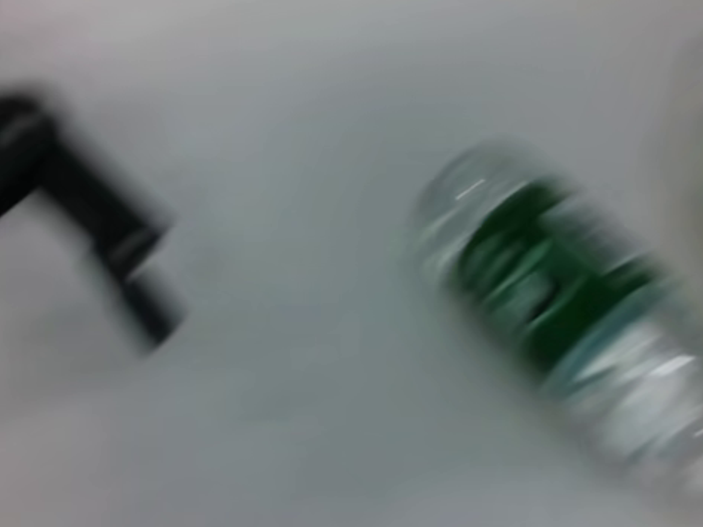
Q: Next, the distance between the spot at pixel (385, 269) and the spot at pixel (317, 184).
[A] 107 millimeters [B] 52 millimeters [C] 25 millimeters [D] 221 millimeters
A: B
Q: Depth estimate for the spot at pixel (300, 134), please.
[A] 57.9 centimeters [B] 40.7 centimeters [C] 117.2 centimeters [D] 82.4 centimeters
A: B
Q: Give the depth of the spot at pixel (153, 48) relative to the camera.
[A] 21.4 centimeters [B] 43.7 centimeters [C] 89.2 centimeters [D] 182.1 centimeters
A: B
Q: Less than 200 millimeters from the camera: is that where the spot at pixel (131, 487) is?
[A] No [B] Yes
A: A
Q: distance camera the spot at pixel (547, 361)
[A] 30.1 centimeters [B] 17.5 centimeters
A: A
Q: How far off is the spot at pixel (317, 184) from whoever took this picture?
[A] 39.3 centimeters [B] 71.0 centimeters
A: A
